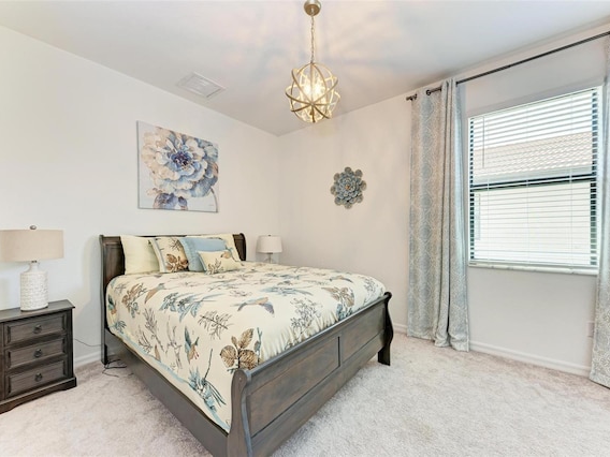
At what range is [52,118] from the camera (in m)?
2.36

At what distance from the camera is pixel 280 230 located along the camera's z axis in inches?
178

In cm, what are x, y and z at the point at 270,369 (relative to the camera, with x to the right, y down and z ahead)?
(-16, 66, 124)

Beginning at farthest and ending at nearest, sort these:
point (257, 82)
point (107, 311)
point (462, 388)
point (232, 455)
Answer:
1. point (257, 82)
2. point (107, 311)
3. point (462, 388)
4. point (232, 455)

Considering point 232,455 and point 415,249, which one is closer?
point 232,455

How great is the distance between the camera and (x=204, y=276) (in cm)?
245

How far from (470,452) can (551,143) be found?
100.0 inches

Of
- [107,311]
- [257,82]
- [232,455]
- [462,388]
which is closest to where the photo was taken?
[232,455]

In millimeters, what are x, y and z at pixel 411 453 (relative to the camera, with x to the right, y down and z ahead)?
(577, 1211, 1427)

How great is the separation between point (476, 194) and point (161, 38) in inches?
129

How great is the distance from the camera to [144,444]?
150 cm

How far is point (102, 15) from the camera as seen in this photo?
202cm

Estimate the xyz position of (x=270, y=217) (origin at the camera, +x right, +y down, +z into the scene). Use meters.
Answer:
(-0.57, -0.18, 4.42)

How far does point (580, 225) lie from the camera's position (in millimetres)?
2222

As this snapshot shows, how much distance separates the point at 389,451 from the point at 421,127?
290 cm

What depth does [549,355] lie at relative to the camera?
2.30 m

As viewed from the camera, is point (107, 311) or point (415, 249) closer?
point (107, 311)

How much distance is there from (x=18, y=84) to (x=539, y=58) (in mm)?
4467

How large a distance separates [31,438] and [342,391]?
192 cm

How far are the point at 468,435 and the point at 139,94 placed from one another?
4.03m

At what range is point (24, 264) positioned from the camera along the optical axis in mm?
2199

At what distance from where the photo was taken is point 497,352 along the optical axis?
2.53 m

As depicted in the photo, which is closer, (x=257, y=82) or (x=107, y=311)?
(x=107, y=311)
